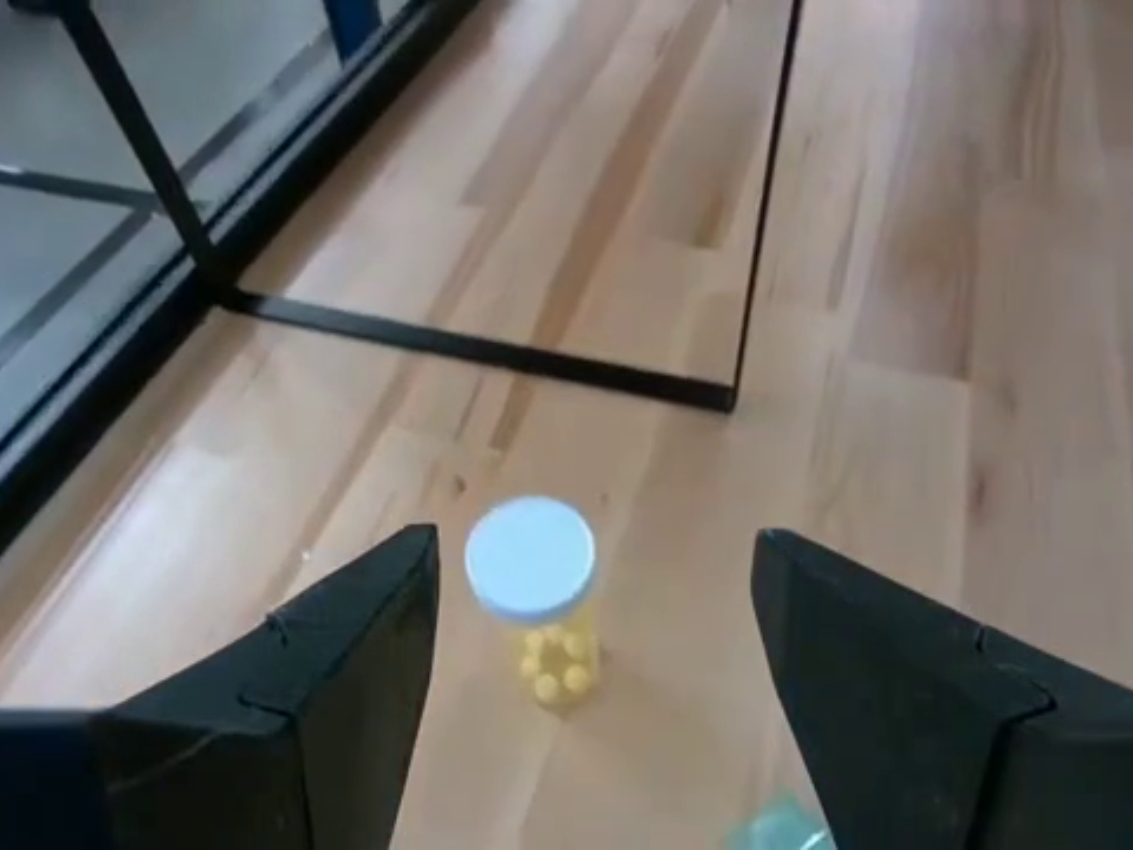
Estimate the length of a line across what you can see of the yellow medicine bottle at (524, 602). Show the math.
Real size ≈ 2.1 cm
Edge pixels: (479, 604), (585, 600)
Size in the image = √((585 - 479)² + (604 - 600)²) = 106 px
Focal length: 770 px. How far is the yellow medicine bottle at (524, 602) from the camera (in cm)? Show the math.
Distance = focal length × real size / size in the image = 770 × 2.1 / 106 = 15.3 cm
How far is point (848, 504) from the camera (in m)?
0.220
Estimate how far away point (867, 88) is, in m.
0.351
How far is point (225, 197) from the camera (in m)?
0.312
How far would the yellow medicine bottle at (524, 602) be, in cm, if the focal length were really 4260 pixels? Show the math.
Distance = focal length × real size / size in the image = 4260 × 2.1 / 106 = 84.4 cm
